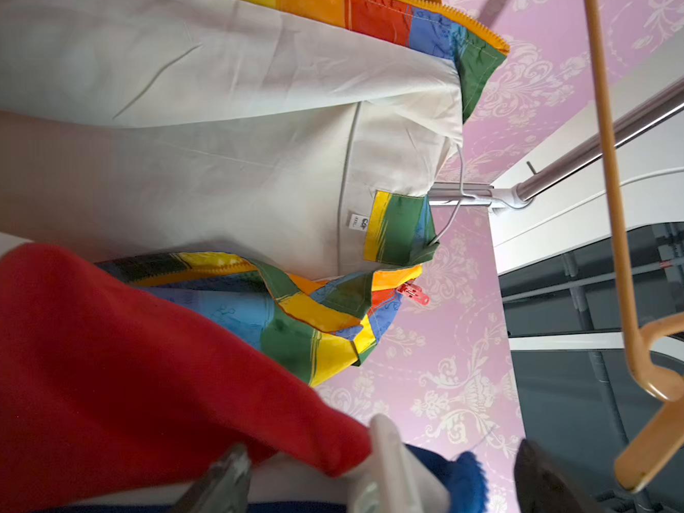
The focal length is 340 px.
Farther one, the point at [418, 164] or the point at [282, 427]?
the point at [418, 164]
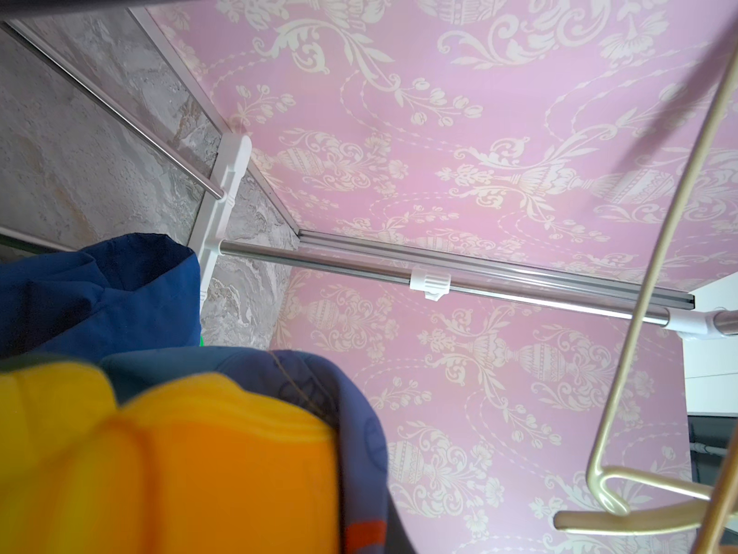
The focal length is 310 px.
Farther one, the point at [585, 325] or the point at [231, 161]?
the point at [585, 325]
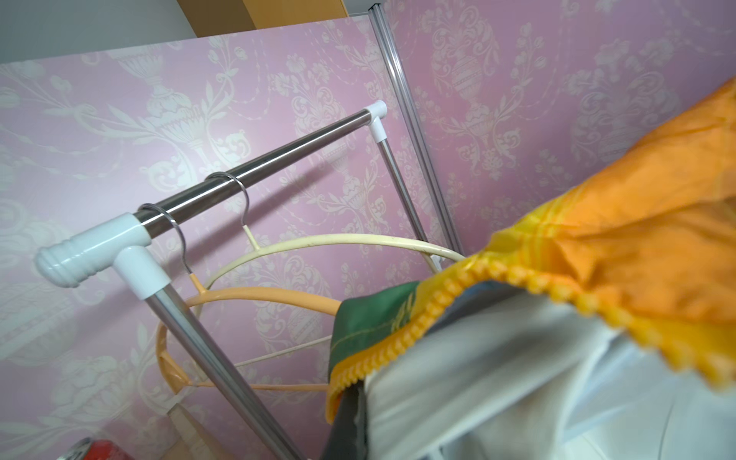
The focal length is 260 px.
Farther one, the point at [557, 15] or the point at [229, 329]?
the point at [557, 15]
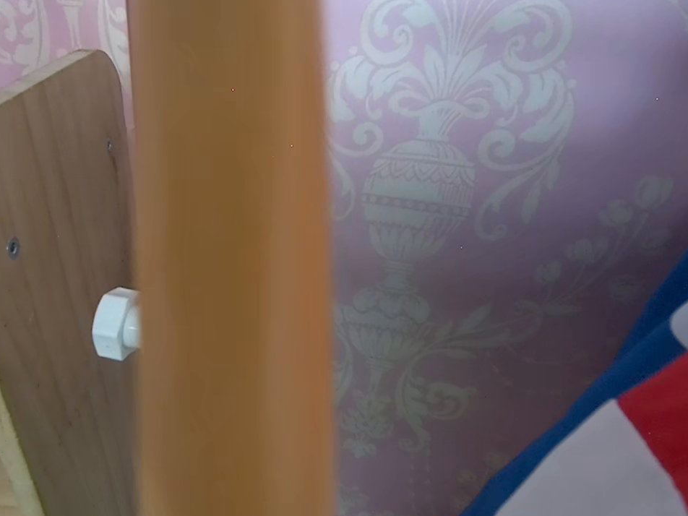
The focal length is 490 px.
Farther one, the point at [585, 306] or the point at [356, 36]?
the point at [585, 306]
